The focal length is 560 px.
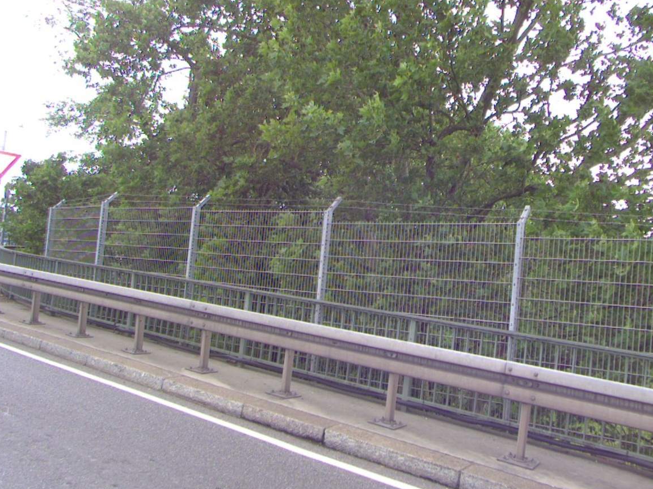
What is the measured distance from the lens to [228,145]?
12344 mm

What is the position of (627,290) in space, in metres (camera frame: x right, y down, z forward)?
(3.12, 0.46, 5.46)

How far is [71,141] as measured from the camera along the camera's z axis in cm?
2116

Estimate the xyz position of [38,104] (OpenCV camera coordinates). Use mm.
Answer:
(-9727, -4570, 20695)

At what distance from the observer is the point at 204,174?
1372 centimetres

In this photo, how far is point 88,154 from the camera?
1970cm

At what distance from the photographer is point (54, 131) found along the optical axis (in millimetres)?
21771

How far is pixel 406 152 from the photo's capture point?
25.2 ft

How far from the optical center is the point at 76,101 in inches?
843

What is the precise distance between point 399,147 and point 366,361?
320 cm

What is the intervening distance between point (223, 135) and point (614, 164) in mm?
8465

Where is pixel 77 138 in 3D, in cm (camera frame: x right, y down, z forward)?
(-858, -353, 2089)

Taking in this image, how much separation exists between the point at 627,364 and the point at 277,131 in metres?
5.58

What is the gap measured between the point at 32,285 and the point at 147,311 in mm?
2844

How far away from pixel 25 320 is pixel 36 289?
36.3 inches

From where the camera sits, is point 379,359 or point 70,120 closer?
point 379,359

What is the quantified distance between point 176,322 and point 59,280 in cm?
268

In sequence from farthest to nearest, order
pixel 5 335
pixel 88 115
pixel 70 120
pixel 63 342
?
pixel 70 120
pixel 88 115
pixel 5 335
pixel 63 342

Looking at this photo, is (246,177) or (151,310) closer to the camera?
(151,310)

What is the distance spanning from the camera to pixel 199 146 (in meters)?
13.4

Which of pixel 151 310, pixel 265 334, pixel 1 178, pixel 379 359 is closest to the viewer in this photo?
pixel 379 359

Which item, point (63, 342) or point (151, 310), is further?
point (63, 342)

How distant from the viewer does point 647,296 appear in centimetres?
596
